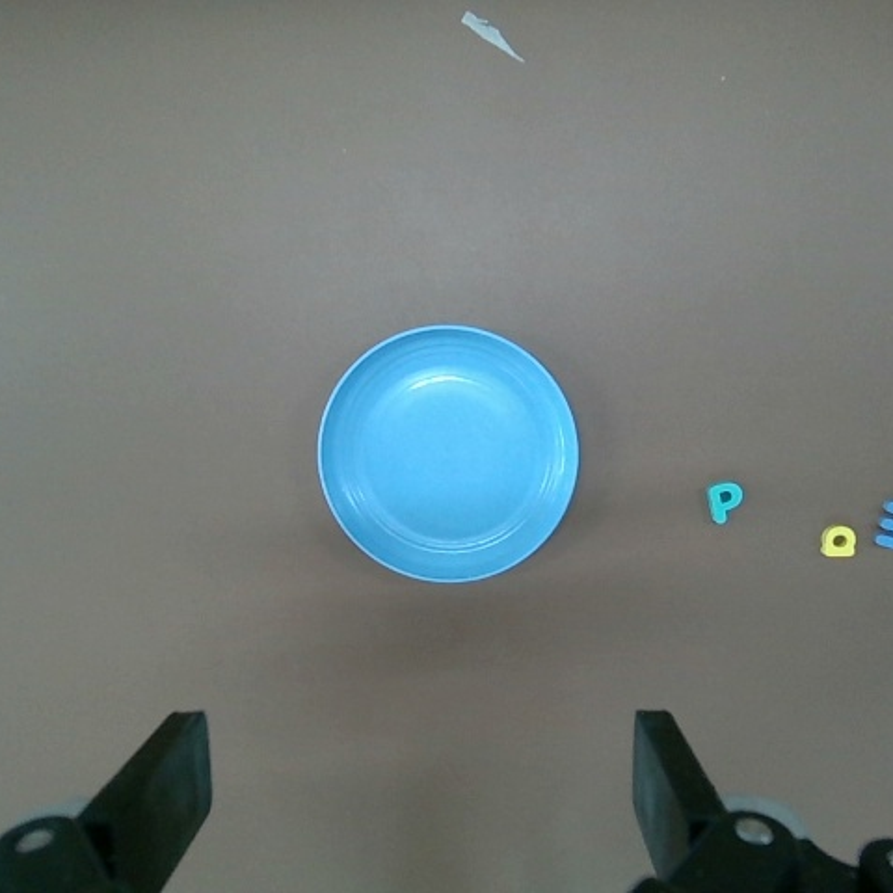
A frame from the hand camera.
| fingertips to the blue plate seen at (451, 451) along approach axis | 40.4 centimeters. |
| Tool tip up/down in camera frame to the blue plate | Up. |
